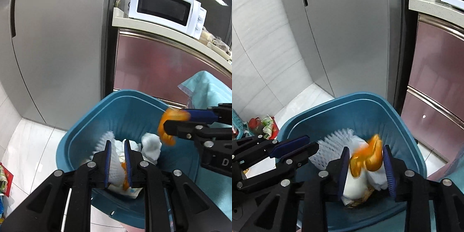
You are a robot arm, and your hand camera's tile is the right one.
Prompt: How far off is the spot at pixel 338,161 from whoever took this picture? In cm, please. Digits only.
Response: 9.7

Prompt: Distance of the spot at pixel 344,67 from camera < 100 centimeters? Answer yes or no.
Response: Yes

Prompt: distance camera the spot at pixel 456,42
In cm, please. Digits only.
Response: 23.1

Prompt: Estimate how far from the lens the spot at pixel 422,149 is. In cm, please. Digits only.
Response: 74.3

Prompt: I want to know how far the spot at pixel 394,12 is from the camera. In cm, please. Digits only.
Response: 31.2

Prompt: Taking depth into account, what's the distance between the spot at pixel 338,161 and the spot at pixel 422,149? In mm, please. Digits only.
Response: 850

